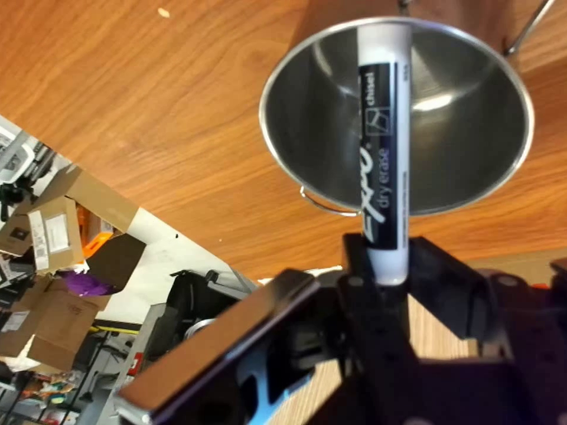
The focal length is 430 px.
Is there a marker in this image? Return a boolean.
True

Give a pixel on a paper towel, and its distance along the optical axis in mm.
I can't see the paper towel here.

